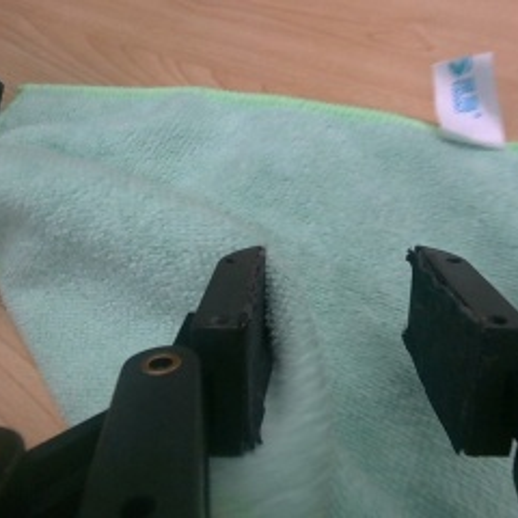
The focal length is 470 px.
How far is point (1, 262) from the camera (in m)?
0.150
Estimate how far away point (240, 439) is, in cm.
7.4
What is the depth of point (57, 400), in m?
0.123
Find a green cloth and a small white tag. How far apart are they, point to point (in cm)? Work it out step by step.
Green cloth: pixel (296, 195), depth ≈ 16.5 cm
Small white tag: pixel (471, 102), depth ≈ 17.8 cm
Difference in the image plane ≈ 7.6 cm
Depth difference = 17.8 − 16.5 = 1.3 cm
Distance = √(difference in the image plane² + depth difference²) = √(7.6² + 1.3²) = 7.7 cm
